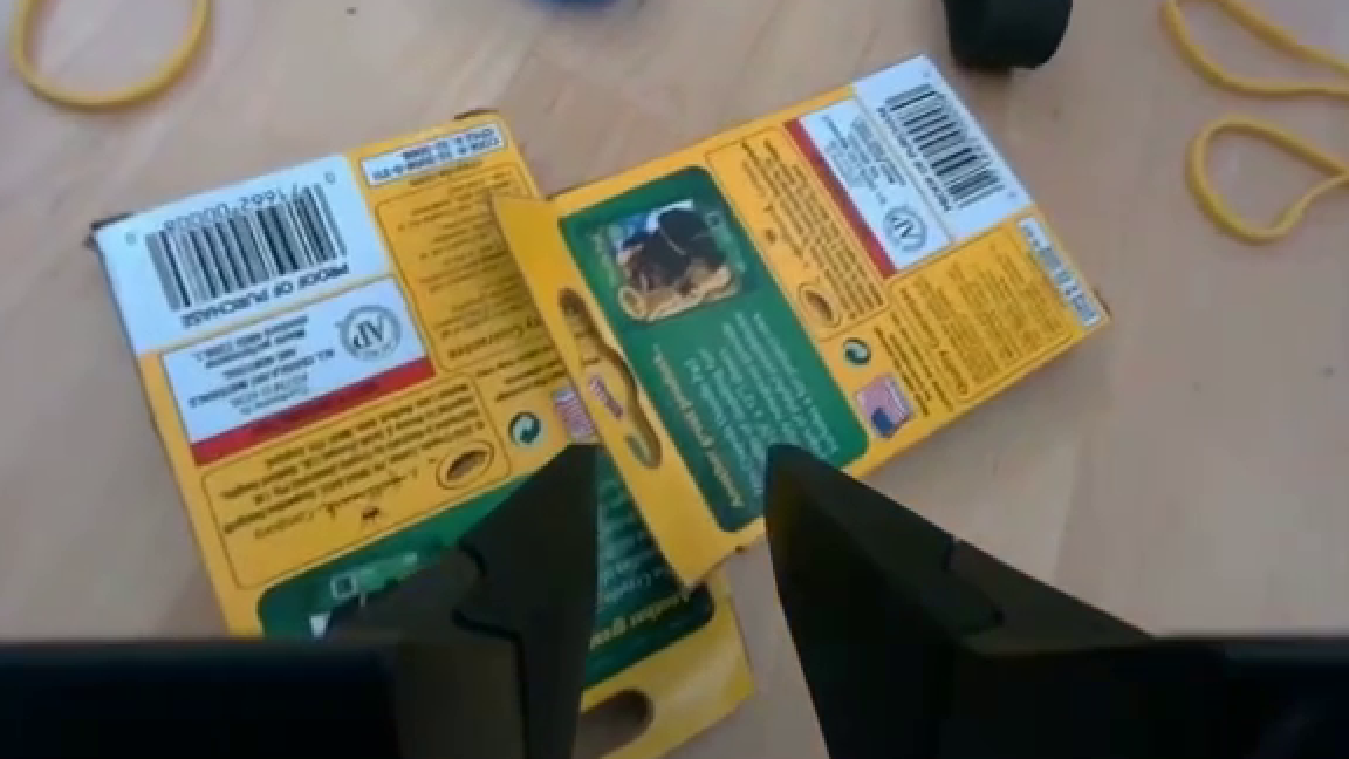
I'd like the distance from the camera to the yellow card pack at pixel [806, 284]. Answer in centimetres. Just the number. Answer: 14.6
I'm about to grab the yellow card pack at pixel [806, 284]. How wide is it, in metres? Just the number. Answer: 0.070
